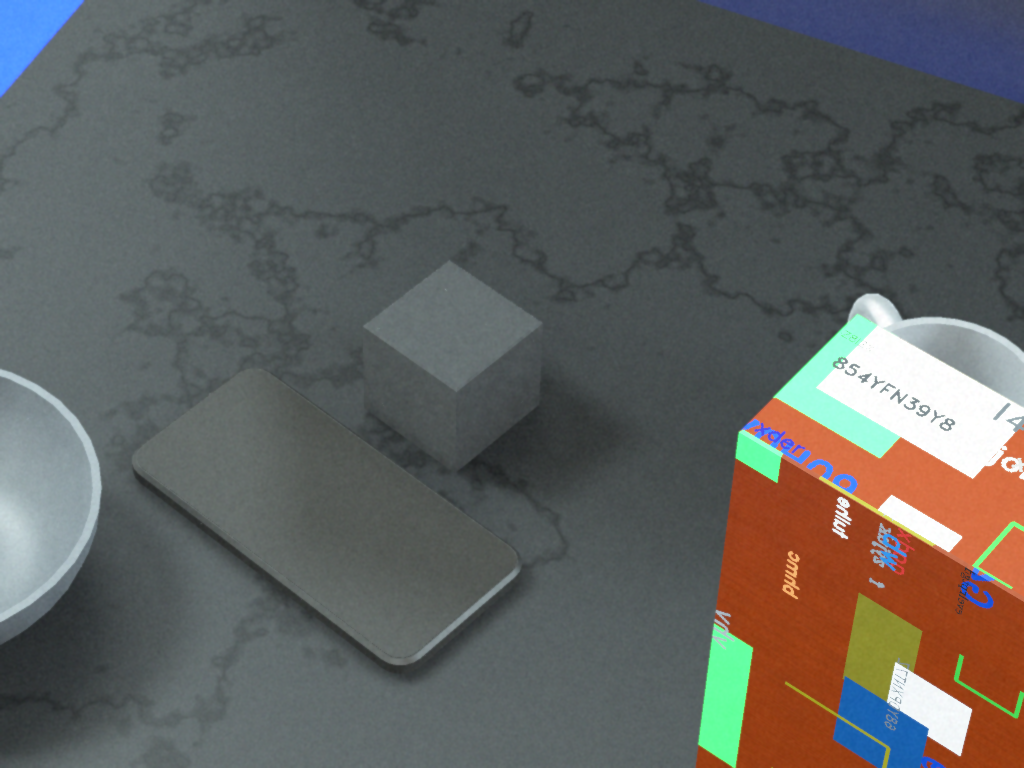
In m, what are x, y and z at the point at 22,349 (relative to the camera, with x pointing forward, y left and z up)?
(1.129, 0.190, 0.013)

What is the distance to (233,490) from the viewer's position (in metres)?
1.074

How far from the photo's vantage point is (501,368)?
1.075 metres

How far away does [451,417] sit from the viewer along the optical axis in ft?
3.512

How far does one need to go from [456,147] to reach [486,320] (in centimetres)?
15.1

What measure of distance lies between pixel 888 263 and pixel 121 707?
14.36 inches

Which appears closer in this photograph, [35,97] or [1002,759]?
[1002,759]

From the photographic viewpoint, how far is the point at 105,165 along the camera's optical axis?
119.8 centimetres

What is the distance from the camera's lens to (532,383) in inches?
43.38

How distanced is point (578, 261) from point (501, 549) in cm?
15.8

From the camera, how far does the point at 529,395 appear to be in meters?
1.105

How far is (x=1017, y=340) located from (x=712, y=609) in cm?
18.5

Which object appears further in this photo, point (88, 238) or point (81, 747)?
point (88, 238)

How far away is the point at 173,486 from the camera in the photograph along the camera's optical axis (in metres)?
1.074

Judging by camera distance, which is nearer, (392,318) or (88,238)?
(392,318)

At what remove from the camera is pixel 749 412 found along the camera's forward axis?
1.117 metres

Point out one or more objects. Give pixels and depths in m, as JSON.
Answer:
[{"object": "block", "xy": [452, 365], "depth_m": 1.065}]

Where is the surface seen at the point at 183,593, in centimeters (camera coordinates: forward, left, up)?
(105.1, 11.9, -7.6)
